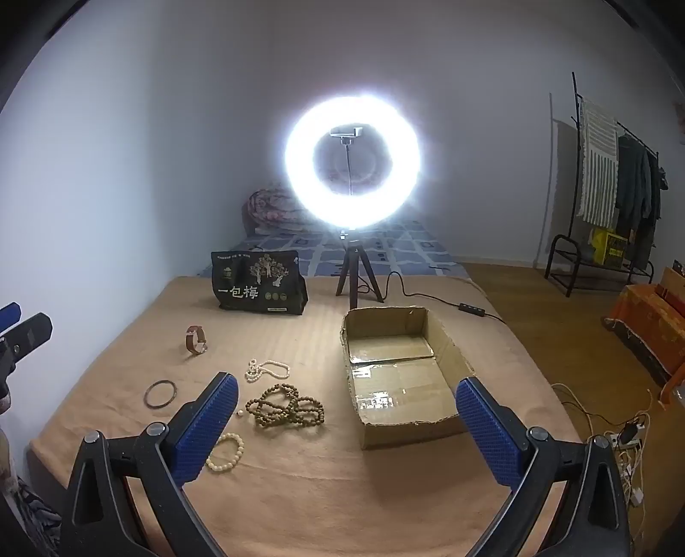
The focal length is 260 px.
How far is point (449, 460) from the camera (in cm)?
27.7
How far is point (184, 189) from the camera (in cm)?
76.6
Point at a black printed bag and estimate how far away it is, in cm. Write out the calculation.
Position in the image: (248, 281)
Endpoints: (259, 251), (259, 312)
Apparent size = 312 - 251 = 61 px
Actual size ≈ 14.5 cm
Depth = focal length · actual size / apparent size = 260 · 14.5 / 61 = 61.8 cm
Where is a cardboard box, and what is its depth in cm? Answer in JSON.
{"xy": [405, 368], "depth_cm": 43.7}
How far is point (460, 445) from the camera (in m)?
0.29
